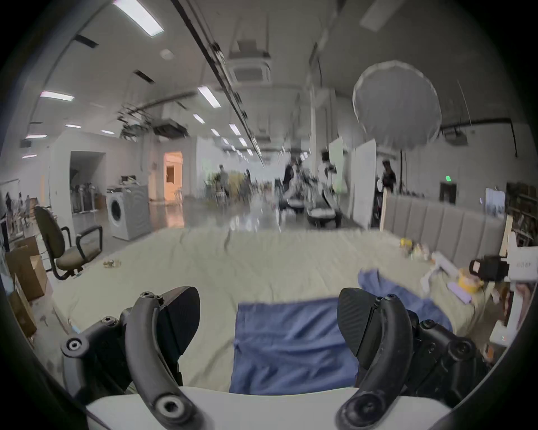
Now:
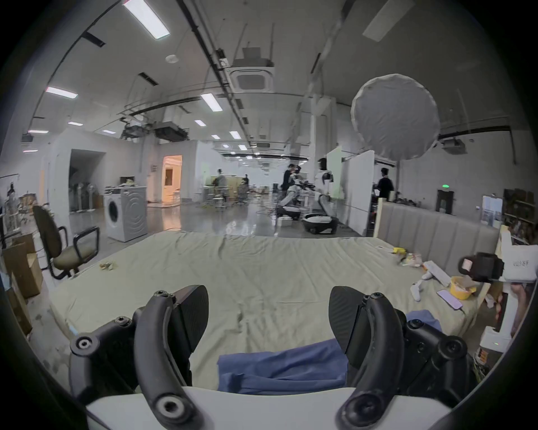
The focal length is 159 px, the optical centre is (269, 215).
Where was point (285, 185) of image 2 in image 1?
[287, 179]
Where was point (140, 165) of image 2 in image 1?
[140, 163]
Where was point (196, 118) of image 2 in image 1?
[194, 113]
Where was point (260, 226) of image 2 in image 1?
[264, 221]
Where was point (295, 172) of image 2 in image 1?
[296, 165]
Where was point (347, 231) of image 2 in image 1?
[352, 224]
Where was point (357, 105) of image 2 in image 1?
[358, 94]
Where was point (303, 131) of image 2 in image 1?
[303, 124]
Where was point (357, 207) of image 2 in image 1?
[361, 199]
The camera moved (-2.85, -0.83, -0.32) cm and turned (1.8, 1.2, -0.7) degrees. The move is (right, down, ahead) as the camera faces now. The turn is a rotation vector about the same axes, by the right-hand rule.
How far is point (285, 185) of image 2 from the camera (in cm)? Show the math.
Same point in image 1: (287, 179)
Lens distortion: small
Corrected for the turn = (287, 179) rotated by (-1.8, -1.2, 0.7) degrees = (284, 184)
Shift in x = 284 - 285 = -1 px, too small to triangulate
Depth by eye ≈ 474.4 cm
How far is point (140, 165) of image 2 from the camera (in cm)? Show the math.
Same point in image 1: (140, 163)
Lens distortion: too large to triangulate
Depth by eye ≈ 546.1 cm
